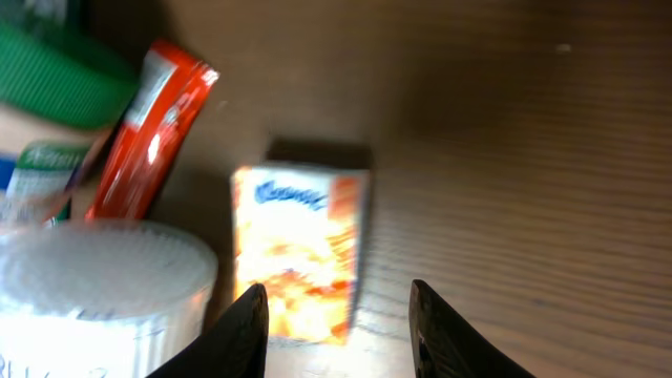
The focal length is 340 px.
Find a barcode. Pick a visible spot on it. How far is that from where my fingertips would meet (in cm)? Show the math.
Where the fingertips would meet: pixel (332, 312), depth ≈ 9.5 cm
Barcode: pixel (160, 67), depth ≈ 15.7 cm
Forward = object depth − fingertip depth = 15.7 − 9.5 = 6.2 cm
Right of the fingertips ≈ -8.0 cm
Down from the fingertips ≈ -9.0 cm
Total distance = √(forward² + right² + down²) = √(6.2² + (-8.0)² + (-9.0)²) = 13.5 cm
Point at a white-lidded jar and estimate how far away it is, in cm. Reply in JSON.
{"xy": [108, 279], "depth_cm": 12.6}
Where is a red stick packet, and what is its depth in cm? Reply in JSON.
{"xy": [179, 79], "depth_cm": 15.8}
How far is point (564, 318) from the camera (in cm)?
15.2
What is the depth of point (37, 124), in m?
0.123
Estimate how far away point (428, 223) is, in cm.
15.6
